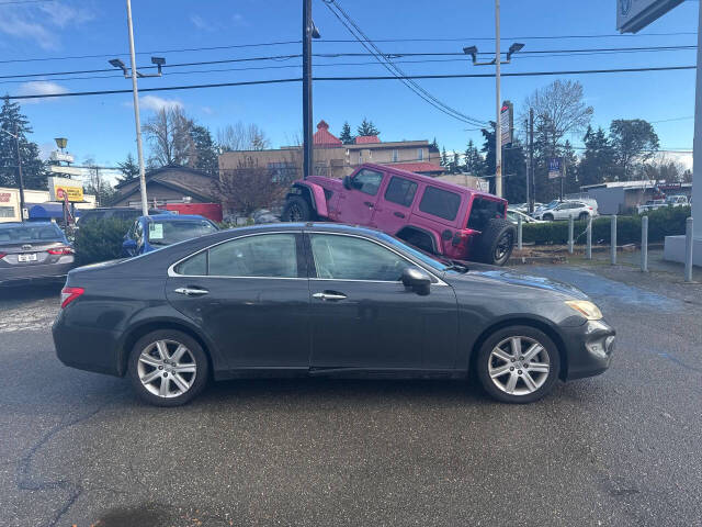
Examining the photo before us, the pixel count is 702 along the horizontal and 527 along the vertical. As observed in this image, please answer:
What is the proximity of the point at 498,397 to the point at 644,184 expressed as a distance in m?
46.4

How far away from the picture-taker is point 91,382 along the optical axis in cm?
476

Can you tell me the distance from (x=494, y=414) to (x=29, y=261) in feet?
27.9

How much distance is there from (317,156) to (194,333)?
129 feet

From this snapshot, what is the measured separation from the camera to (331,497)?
2.84 meters

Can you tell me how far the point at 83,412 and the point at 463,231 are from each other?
625cm

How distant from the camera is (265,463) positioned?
3.22 meters

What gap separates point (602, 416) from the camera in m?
3.84

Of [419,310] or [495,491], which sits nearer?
[495,491]

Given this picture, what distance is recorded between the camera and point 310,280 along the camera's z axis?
13.2 feet

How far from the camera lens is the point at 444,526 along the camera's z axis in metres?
2.57

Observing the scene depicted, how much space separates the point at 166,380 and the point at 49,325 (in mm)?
4410

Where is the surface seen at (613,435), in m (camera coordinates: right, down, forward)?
(1.91, 1.25, 3.53)

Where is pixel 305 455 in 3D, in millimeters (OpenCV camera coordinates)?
(-312, 1311, 3326)

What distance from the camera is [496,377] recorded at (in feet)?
13.2

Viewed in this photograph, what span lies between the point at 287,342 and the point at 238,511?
1.45m

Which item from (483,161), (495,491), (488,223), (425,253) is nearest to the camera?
(495,491)

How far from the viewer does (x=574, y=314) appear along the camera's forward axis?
399 centimetres

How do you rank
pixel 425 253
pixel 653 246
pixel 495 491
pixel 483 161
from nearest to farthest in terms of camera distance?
pixel 495 491, pixel 425 253, pixel 653 246, pixel 483 161

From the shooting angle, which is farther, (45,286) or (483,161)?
(483,161)

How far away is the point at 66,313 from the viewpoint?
161 inches

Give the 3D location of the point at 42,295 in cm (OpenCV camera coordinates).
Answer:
(-622, 65, 979)

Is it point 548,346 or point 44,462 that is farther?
point 548,346
